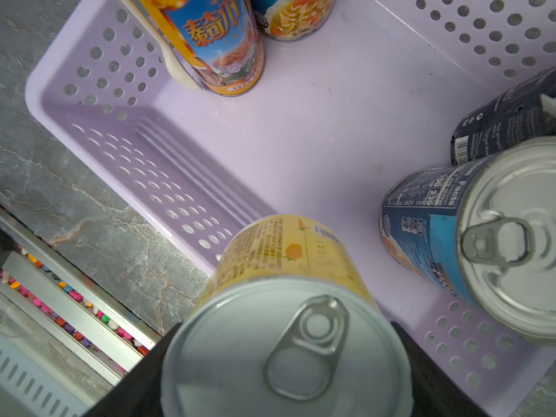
Which object lies further away from the lens, the surface at [408, 315] or the blue can located at [530, 246]? Format: JSON
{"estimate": "surface at [408, 315]"}
Which object lies further away from the lens, the surface at [172, 110] or the basket located at [146, 172]? Format: JSON
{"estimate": "surface at [172, 110]"}
Which object lies further away from the lens, the surface at [274, 119] or the surface at [152, 217]? Format: JSON
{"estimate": "surface at [274, 119]"}
Which object lies further away from the lens, the surface at [554, 186] or the surface at [188, 145]? Format: JSON
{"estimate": "surface at [188, 145]"}
